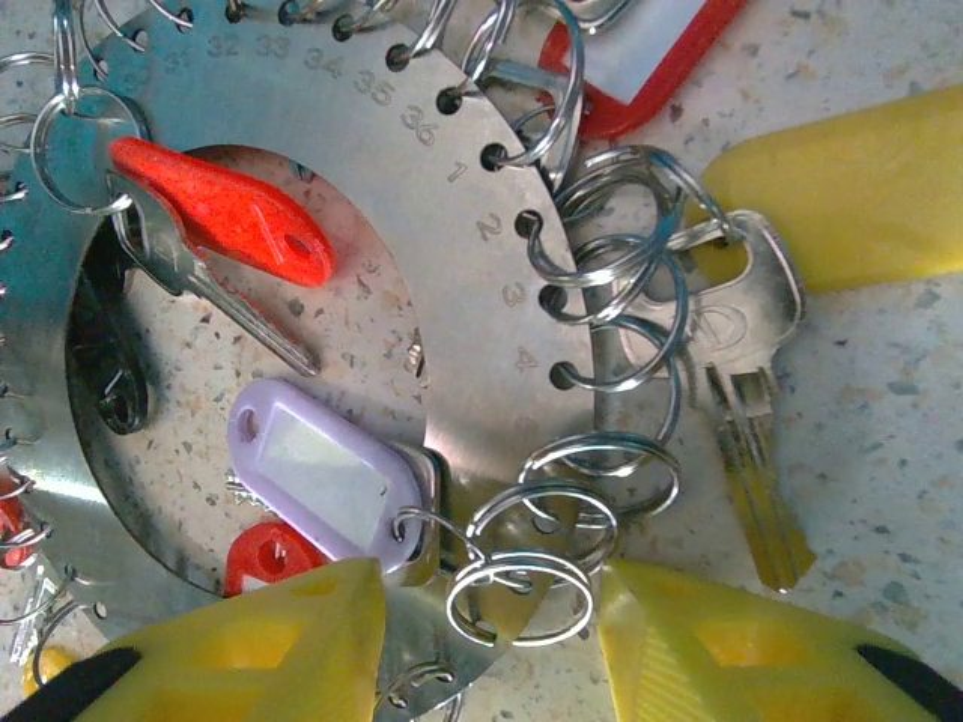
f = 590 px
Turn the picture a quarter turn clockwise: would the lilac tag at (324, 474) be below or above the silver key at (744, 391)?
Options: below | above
above
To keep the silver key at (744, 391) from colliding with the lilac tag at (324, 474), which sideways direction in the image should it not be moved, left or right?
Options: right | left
left
